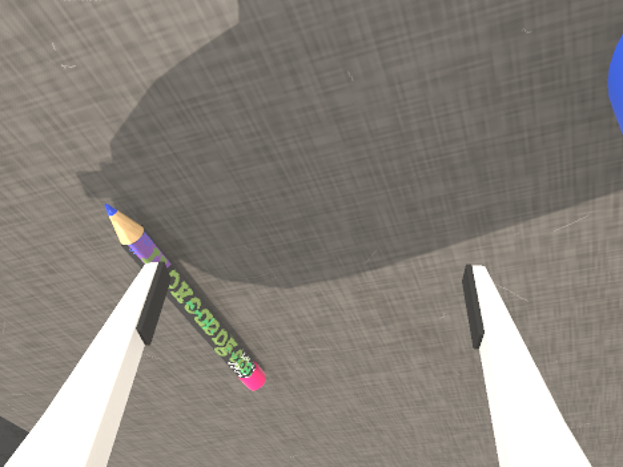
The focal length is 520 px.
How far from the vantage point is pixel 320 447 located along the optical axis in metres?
0.298

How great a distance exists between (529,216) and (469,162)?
1.19 inches

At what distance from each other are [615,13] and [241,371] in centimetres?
18.1

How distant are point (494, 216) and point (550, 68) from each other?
51mm

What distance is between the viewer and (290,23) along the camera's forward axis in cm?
11.7

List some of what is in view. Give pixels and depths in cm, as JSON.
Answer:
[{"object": "pencil", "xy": [188, 300], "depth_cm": 18.7}]

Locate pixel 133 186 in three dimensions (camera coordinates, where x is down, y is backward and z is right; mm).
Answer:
(-14, -159, -53)

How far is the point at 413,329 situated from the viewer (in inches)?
8.11

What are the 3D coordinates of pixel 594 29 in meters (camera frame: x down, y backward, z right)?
(-0.046, -0.112, 0.064)

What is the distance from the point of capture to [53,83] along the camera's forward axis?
13.4 centimetres

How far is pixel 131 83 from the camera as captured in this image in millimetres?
132

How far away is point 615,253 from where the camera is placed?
16.6 centimetres

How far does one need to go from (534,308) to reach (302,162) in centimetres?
10.7

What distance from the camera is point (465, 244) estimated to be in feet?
0.550

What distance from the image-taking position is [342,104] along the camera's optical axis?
0.132m

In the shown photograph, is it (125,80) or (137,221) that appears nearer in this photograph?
(125,80)
